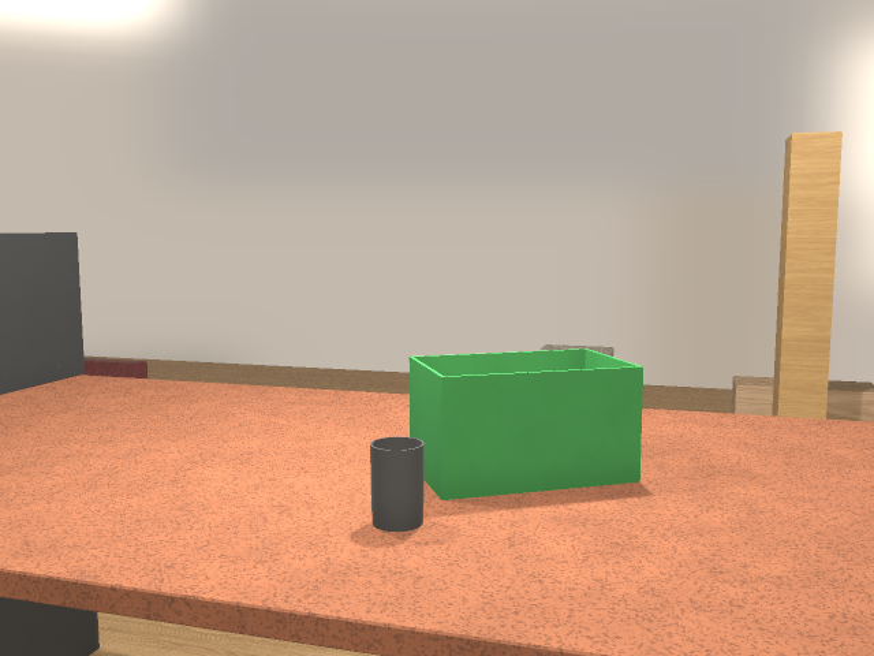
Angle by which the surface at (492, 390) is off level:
90°
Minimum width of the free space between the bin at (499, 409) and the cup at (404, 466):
6.2 cm
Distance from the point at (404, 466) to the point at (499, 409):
17.3 cm
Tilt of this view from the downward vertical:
83°
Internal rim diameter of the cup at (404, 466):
5.7 cm
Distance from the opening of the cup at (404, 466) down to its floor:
8.4 cm
